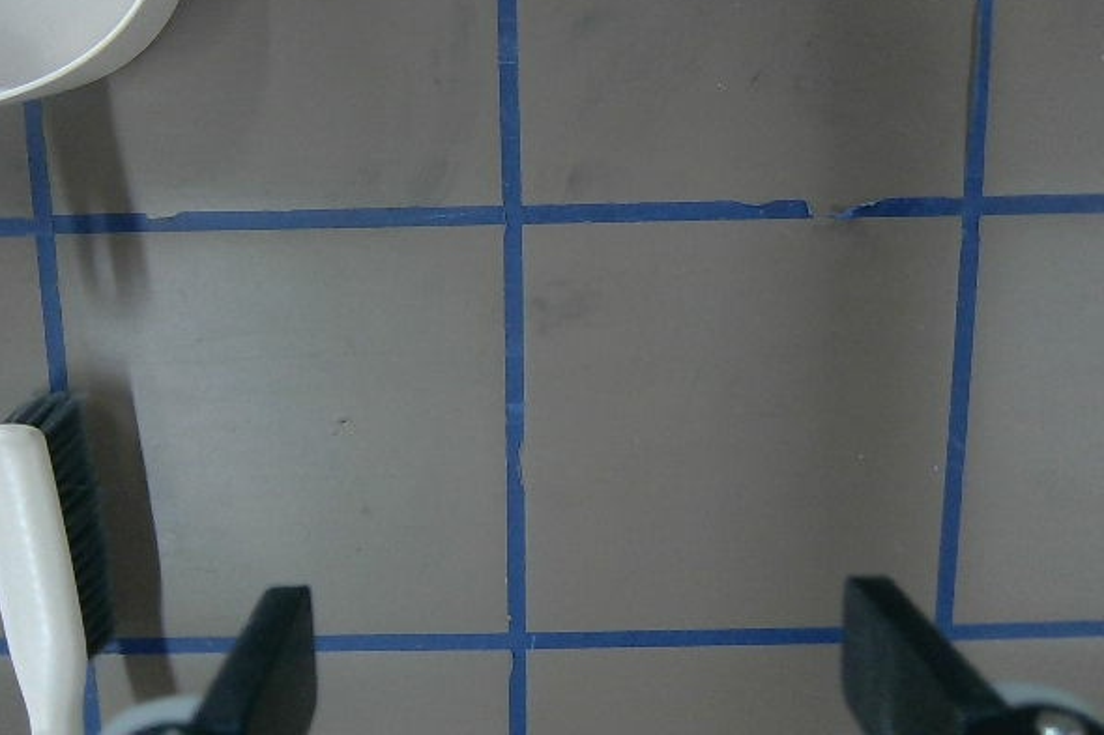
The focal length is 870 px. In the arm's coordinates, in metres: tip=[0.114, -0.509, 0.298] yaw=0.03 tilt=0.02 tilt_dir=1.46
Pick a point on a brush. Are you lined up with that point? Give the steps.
Brush: at (29, 462)
Spot straight below the gripper: (535, 347)
Error right in the image ≈ -0.246 m
Error up in the image ≈ -0.044 m
Image right, in the arm's axes = (cos(yaw), sin(yaw)) = (cos(0.03), sin(0.03)) = (1.000, 0.030)
Image up, in the arm's axes = (-sin(yaw), cos(yaw)) = (-0.030, 1.000)
Move = error right × image right + error up × image up = -0.246 × (1.000, 0.030) + (-0.044) × (-0.030, 1.000) = (-0.245, -0.051) m
New position = tip + move = (0.114, -0.509) + (-0.245, -0.051) = (-0.131, -0.560) m
Length of the move = √((-0.245)² + (-0.051)²) = 0.250 m
Lined up (within 0.02 m)? 0.250 ≥ 0.02, so no
